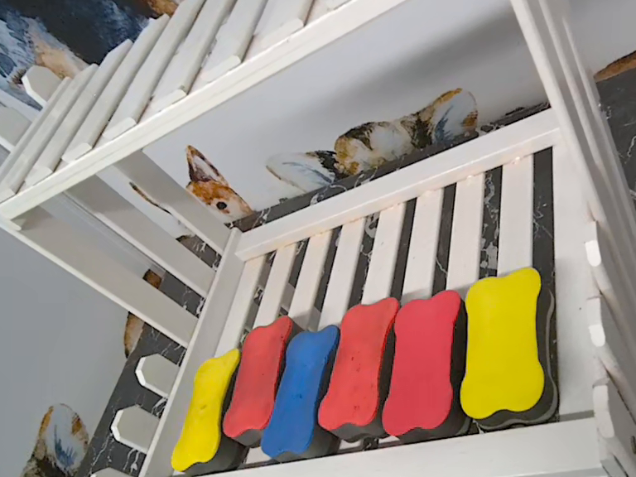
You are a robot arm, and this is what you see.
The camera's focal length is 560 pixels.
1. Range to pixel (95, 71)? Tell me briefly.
Pixel (95, 71) sits 36.8 centimeters from the camera.
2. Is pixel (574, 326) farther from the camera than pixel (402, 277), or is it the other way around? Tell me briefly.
Between pixel (574, 326) and pixel (402, 277), the more distant from the lens is pixel (402, 277).
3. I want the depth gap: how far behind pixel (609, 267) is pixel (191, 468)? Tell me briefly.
The additional distance from the camera to pixel (191, 468), beyond pixel (609, 267), is 10.9 centimeters.
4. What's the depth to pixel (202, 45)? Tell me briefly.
The range from the camera to pixel (202, 45) is 27.5 centimeters.
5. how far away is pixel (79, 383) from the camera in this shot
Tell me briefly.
In this image, the depth of pixel (79, 383) is roughly 84.6 centimeters.
